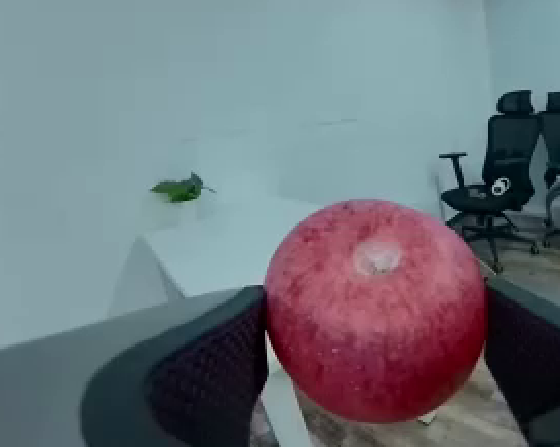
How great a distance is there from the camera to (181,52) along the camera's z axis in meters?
1.09

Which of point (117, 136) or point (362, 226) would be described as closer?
point (362, 226)

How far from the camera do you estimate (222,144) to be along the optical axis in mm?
1280

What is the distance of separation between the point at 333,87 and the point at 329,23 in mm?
349

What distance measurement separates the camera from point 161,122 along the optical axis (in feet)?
3.72

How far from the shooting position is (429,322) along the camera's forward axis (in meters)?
0.07

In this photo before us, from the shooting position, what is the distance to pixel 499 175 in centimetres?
182.6

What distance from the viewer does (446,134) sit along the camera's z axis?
2153mm

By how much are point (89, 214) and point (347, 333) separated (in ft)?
4.00

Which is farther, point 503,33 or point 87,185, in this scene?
point 503,33

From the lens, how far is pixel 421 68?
1848mm

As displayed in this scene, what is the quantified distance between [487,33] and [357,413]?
2963 millimetres

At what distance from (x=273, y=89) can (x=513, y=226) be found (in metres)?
1.91

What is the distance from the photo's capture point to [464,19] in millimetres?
1972

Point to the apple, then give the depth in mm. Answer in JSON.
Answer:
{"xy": [376, 308], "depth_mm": 70}

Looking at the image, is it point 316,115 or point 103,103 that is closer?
point 103,103

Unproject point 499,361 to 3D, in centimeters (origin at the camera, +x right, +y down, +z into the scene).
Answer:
(5.7, 4.2, 7.2)

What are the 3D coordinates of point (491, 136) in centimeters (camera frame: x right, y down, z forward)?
(156.6, -60.0, 188.3)
